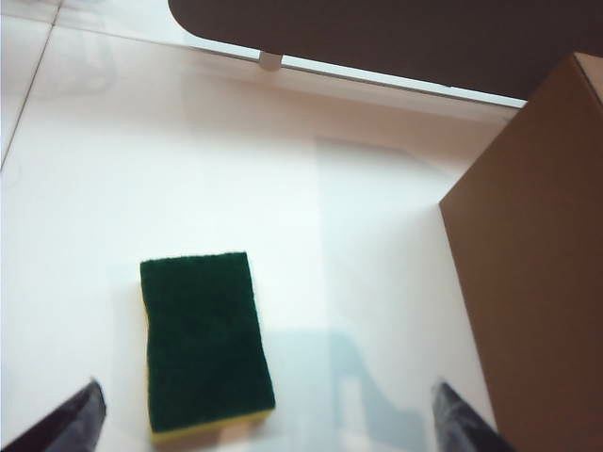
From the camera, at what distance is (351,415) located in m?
0.287

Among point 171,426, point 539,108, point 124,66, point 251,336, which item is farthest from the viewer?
point 124,66

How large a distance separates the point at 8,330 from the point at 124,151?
0.508 ft

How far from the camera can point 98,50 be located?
39.5 cm

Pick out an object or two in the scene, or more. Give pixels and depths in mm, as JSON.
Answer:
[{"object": "cardboard box", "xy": [537, 283], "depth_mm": 279}]

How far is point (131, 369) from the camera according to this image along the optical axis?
264 mm

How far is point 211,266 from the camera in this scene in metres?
0.282

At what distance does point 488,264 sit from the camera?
1.072ft

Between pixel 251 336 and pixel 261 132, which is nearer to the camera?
pixel 251 336

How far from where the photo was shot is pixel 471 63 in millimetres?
445

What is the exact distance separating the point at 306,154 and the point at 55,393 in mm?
266

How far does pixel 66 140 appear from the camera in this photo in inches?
13.20

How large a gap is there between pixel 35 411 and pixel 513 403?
0.970 feet

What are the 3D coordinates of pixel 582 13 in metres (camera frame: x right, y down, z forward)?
(0.254, -0.199, 0.396)

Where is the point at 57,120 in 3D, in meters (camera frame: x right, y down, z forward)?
(-0.201, -0.085, 0.342)

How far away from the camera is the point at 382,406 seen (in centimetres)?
29.6

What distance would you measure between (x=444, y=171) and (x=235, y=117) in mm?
218

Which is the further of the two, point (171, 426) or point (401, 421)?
point (401, 421)
